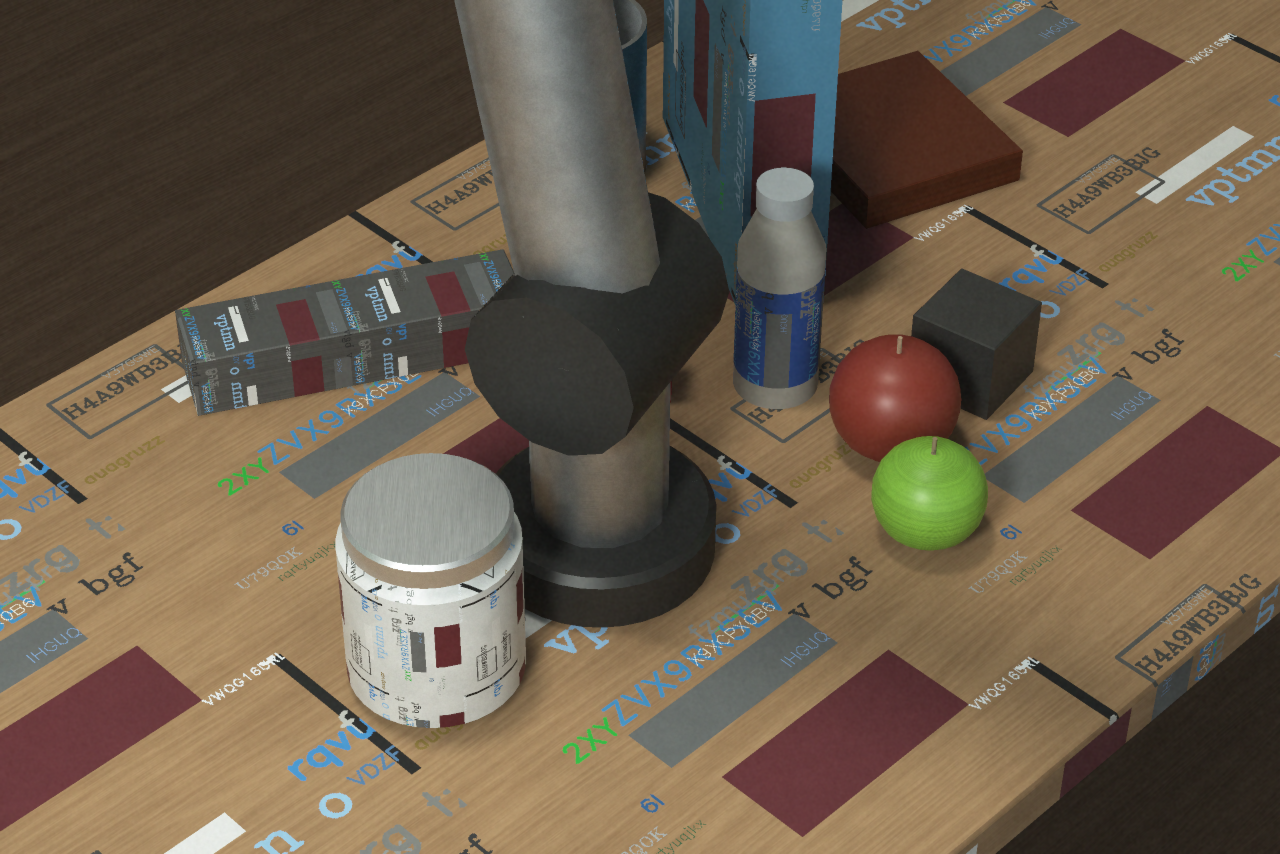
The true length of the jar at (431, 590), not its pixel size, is 0.4 feet.
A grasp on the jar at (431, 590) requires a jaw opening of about 0.3 feet.
